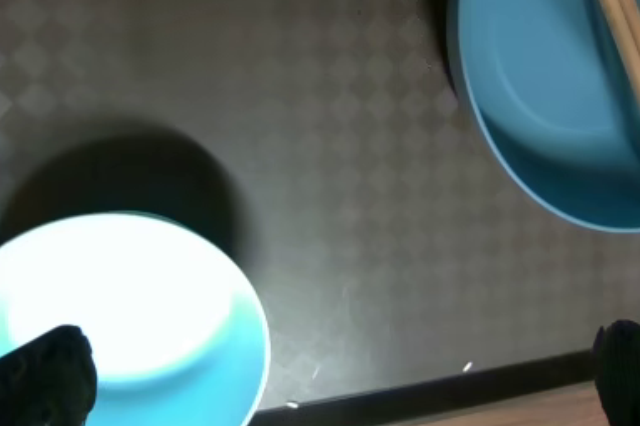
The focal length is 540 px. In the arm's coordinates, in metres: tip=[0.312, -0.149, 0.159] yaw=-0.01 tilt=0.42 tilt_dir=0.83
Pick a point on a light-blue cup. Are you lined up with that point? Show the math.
Light-blue cup: at (114, 274)
Where the gripper would land: (236, 182)
Gap right in the image ≈ -0.055 m
Gap up in the image ≈ -0.040 m
Image right, in the arm's axes = (cos(yaw), sin(yaw)) = (cos(-0.01), sin(-0.01)) = (1.000, -0.010)
Image up, in the arm's axes = (-sin(yaw), cos(yaw)) = (0.010, 1.000)
Move = gap right × image right + gap up × image up = -0.055 × (1.000, -0.010) + (-0.040) × (0.010, 1.000) = (-0.055, -0.039) m
Target = tip + move = (0.312, -0.149) + (-0.055, -0.039) = (0.257, -0.188) m
Distance to move = √((-0.055)² + (-0.039)²) = 0.067 m
Lined up (within 0.02 m)? 0.067 ≥ 0.02, so no
